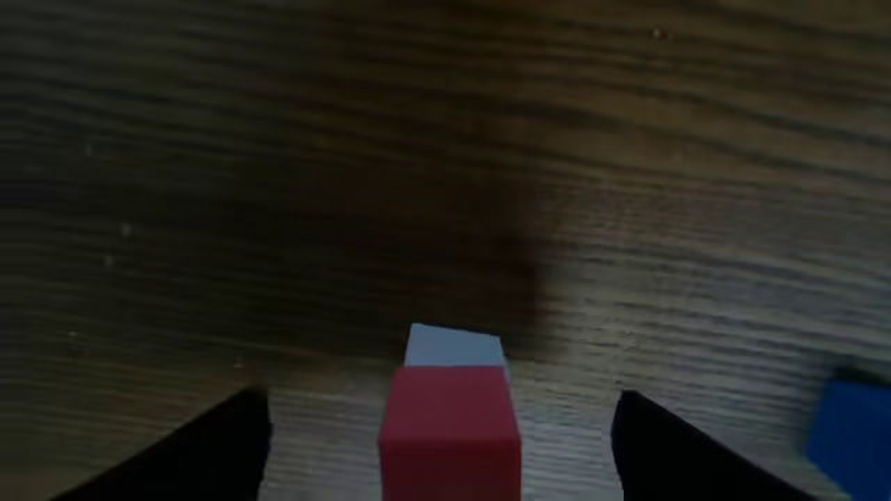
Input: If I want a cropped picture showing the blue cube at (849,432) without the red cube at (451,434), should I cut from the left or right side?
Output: Left
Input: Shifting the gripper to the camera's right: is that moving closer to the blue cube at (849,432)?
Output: Yes
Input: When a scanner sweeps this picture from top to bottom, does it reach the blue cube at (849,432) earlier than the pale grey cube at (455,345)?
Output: No
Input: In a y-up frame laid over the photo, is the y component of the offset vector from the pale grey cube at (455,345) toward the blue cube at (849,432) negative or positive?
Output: Negative
